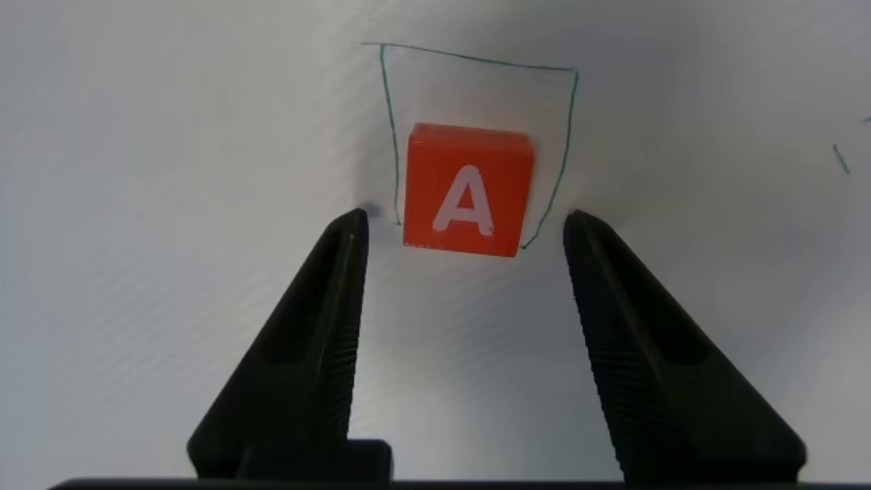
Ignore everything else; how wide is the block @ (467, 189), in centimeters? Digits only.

2.9

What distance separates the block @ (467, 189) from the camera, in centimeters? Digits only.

10.5

